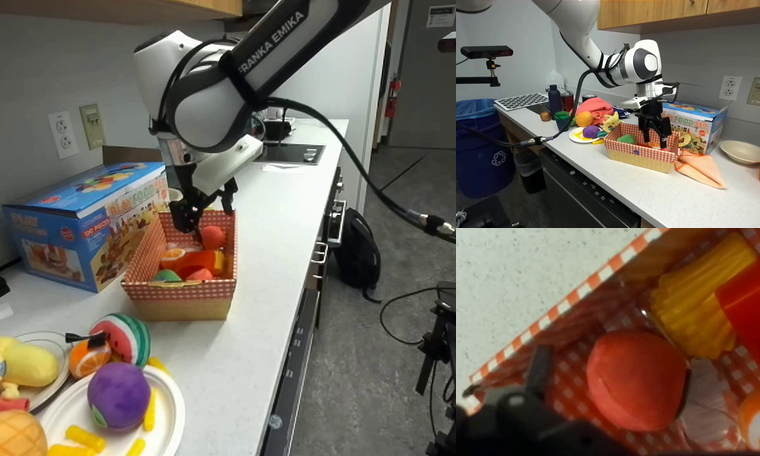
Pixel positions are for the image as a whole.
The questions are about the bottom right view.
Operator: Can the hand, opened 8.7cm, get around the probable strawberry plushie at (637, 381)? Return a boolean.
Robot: true
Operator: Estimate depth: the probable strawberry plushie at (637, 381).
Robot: That's 19.1cm.
